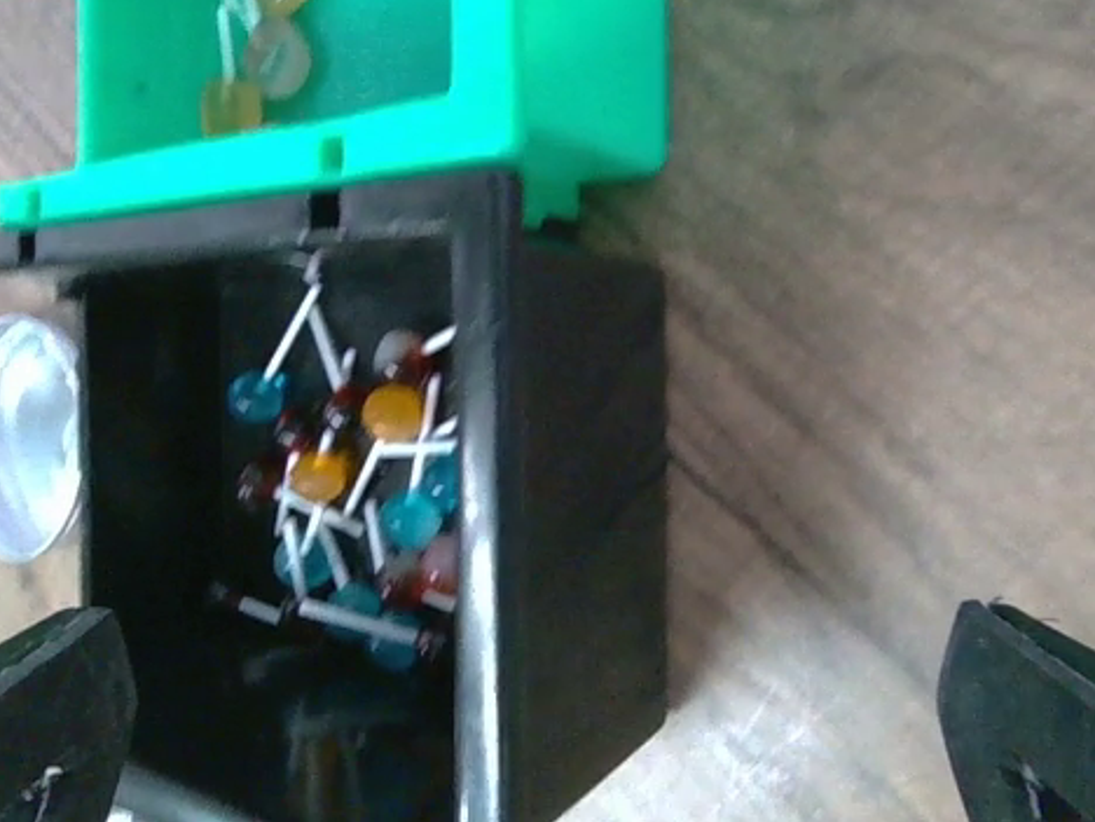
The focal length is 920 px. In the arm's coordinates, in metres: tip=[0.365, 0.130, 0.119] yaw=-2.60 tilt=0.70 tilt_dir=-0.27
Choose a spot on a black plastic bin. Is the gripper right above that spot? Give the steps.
Black plastic bin: at (485, 741)
Going straight down, the gripper lands at: (794, 523)
Error right in the picture ≈ -0.024 m
Error up in the picture ≈ -0.022 m
Picture right, in the arm's axes = (cos(yaw), sin(yaw)) = (cos(-2.60), sin(-2.60)) = (-0.857, -0.516)
Picture up, in the arm's axes = (-sin(yaw), cos(yaw)) = (0.516, -0.857)
Move = error right × picture right + error up × picture up = -0.024 × (-0.857, -0.516) + (-0.022) × (0.516, -0.857) = (0.009, 0.031) m
Target = tip + move = (0.365, 0.130) + (0.009, 0.031) = (0.374, 0.161) m
Distance to move = √(0.009² + 0.031²) = 0.032 m
Lined up (within 0.02 m)? 0.032 ≥ 0.02, so no
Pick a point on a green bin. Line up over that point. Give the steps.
Green bin: at (511, 50)
Going straight down, the gripper lands at: (794, 523)
Error right in the picture ≈ -0.020 m
Error up in the picture ≈ 0.077 m
Picture right, in the arm's axes = (cos(yaw), sin(yaw)) = (cos(-2.60), sin(-2.60)) = (-0.857, -0.516)
Picture up, in the arm's axes = (-sin(yaw), cos(yaw)) = (0.516, -0.857)
Move = error right × picture right + error up × picture up = -0.020 × (-0.857, -0.516) + 0.077 × (0.516, -0.857) = (0.057, -0.056) m
Target = tip + move = (0.365, 0.130) + (0.057, -0.056) = (0.422, 0.074) m
Distance to move = √(0.057² + (-0.056)²) = 0.080 m
Lined up to begin with (within 0.02 m)? 0.080 ≥ 0.02, so no
